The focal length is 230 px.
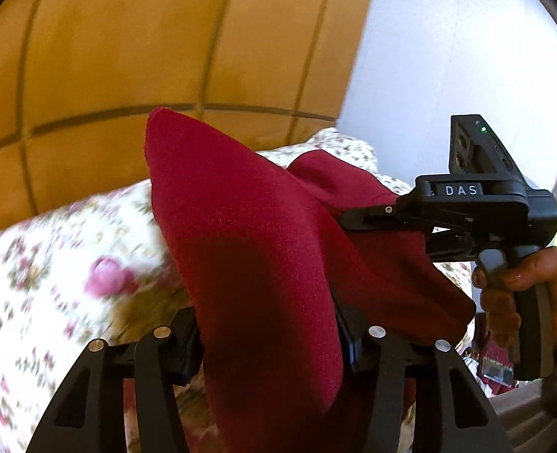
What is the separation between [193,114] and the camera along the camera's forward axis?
1.529 ft

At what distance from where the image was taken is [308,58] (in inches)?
24.96

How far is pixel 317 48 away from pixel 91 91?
2.340 ft

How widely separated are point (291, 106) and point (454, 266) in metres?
0.686

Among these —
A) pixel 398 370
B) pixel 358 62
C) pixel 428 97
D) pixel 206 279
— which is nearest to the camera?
pixel 398 370

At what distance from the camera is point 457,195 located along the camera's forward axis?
0.097 metres

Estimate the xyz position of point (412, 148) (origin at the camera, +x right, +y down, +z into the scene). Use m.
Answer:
(0.608, -0.354, 0.889)

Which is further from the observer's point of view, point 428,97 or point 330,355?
point 428,97

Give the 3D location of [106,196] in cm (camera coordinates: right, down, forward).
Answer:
(-29.0, -5.2, 31.5)

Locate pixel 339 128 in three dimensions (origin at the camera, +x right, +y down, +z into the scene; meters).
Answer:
(0.308, -0.489, 1.064)

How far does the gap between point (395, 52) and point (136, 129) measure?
109.5 centimetres

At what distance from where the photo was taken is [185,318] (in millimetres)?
85

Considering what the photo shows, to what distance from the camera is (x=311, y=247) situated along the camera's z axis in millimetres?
93

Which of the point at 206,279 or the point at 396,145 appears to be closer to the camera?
the point at 206,279

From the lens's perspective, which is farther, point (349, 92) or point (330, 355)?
point (349, 92)

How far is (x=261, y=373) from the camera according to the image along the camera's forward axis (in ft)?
0.234

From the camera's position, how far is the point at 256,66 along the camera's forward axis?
51.2 cm

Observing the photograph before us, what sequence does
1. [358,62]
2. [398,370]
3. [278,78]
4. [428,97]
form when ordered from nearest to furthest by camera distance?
[398,370], [278,78], [428,97], [358,62]

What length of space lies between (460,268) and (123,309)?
677mm

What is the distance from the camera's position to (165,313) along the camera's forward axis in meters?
0.201

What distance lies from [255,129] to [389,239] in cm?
60.0

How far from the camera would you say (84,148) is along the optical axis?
30.3 cm

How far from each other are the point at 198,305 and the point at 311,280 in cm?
4.4
